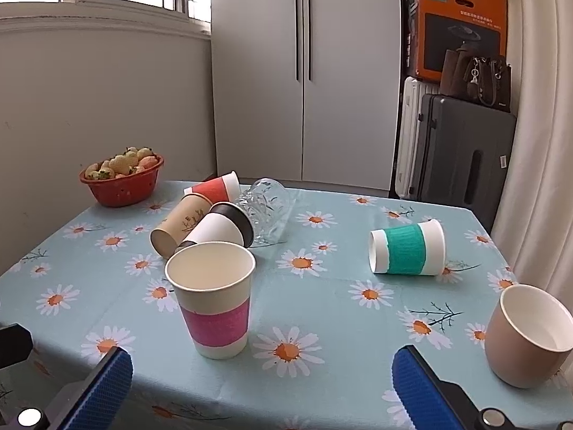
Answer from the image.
In the image, is the red cup near [212, 186] up or down from the pink-banded paper cup near [213, 299]?
=> up
To reach the green-banded cup near [407, 247], which way would the kraft cup near [179, 226] need to slide across the image, right or left?
=> right
Considering the location of the green-banded cup near [407, 247], what displacement along the camera's left/right, up/down and forward/back would the pink-banded paper cup near [213, 299] need to reach it? Report lengths in mm. Use signs: + is right and up and forward.
=> (214, 46, 118)
To reach the green-banded cup near [407, 247], which way would the red cup near [212, 186] need to slide across the image, right or left?
=> right
Hey, quick question: would the pink-banded paper cup near [213, 299] be too wide for the gripper if the fingers open to 200 millimeters?
=> No
Consider the black-banded white cup near [222, 227]. Is the green-banded cup near [407, 247] to its right or its left in the image?
=> right
Measured from the kraft cup near [179, 226], is the pink-banded paper cup near [213, 299] up or down in the camera frame?
=> down
